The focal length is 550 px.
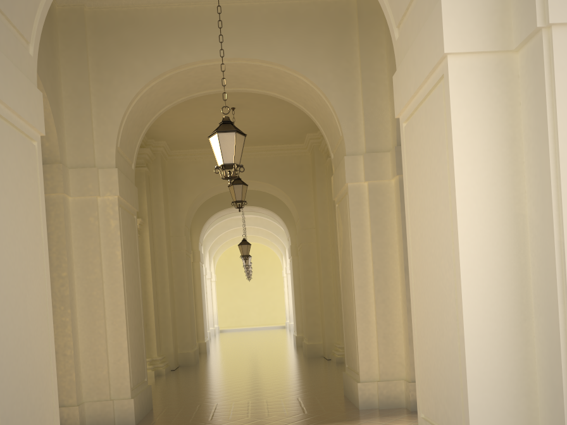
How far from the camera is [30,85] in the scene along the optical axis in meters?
5.48

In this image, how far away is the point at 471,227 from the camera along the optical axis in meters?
4.32

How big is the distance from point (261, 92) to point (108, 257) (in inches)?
162

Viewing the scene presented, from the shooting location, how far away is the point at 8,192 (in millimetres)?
4747

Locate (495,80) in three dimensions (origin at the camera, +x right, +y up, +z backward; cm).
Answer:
(163, 100, -451)

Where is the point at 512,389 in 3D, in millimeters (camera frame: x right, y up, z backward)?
(1774, -1358, -4129)

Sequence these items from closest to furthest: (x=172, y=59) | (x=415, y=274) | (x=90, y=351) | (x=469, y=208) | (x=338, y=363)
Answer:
(x=469, y=208)
(x=415, y=274)
(x=90, y=351)
(x=172, y=59)
(x=338, y=363)

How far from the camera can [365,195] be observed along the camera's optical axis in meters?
8.94

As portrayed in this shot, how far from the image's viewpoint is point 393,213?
347 inches

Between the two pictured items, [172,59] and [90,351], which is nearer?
[90,351]

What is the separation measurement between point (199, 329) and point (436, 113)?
17.8m

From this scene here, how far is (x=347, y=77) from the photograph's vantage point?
9.23 meters

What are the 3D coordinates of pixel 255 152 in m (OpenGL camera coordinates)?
(-0.85, 1.81, -17.61)

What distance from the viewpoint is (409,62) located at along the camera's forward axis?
5419 millimetres

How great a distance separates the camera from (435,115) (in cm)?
480

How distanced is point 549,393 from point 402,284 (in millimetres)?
4525

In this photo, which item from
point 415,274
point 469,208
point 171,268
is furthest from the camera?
point 171,268

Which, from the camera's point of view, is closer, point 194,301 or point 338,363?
point 338,363

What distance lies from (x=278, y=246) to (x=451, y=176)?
30.4m

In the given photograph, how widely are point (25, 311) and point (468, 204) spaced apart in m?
3.82

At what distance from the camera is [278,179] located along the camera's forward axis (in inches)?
693

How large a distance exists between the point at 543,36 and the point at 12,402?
16.0 ft

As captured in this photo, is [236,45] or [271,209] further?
[271,209]
